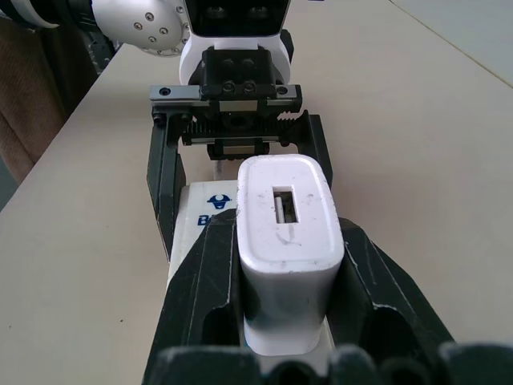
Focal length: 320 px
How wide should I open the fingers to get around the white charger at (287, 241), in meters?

Approximately 0.022 meters.

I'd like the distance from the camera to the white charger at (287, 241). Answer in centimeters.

Approximately 6.9 centimeters.

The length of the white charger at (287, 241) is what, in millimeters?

Approximately 55 millimeters.

